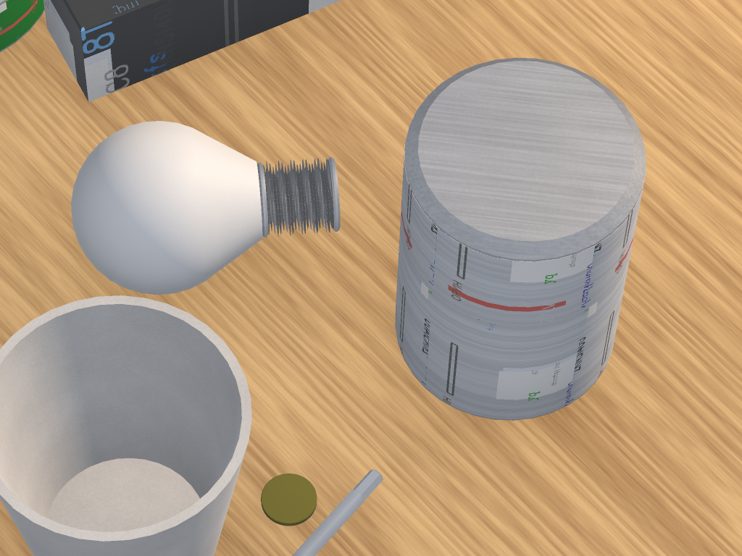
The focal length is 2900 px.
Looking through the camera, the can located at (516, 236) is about 0.87 m away.
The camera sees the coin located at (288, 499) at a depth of 0.94 m.
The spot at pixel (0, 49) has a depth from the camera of 1.02 m.
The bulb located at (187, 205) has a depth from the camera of 0.94 m.
